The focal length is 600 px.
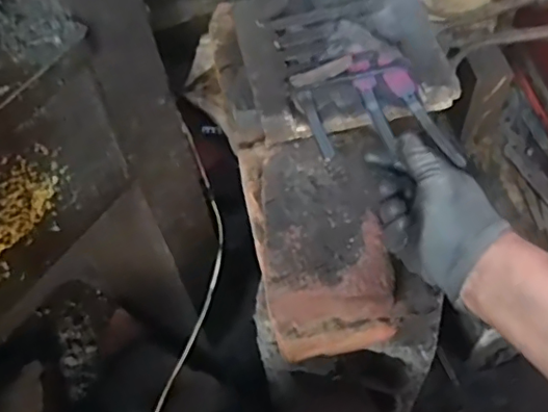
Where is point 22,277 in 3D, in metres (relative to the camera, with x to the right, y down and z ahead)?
(-0.206, 0.059, 0.510)

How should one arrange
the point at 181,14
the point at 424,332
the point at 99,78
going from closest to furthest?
the point at 99,78, the point at 424,332, the point at 181,14

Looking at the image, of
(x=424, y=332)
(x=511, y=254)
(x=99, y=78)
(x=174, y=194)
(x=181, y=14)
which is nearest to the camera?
(x=511, y=254)

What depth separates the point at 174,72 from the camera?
4.349 ft

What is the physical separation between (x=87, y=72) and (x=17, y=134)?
0.07 m

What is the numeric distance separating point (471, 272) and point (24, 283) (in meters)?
0.36

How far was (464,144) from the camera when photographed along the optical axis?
70.6cm

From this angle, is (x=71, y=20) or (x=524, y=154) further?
(x=524, y=154)

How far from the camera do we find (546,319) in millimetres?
379

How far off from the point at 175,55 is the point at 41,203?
2.898 ft

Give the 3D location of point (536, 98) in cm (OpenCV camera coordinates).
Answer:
(30.7, -12.6, 67.6)

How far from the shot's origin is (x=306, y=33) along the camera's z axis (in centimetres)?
56.9

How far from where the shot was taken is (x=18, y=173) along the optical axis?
0.47 m

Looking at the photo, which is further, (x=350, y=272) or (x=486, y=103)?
(x=486, y=103)

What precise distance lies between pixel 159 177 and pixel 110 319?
18.59 inches

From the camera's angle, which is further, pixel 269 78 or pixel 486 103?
pixel 486 103

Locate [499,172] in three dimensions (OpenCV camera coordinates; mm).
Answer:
(265, -40, 681)

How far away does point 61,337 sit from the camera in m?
1.01

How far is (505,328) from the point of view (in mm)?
404

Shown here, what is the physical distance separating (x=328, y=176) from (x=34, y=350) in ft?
2.23

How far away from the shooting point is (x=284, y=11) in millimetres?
579

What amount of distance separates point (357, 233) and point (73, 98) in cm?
25.6

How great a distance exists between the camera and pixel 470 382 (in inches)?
35.39
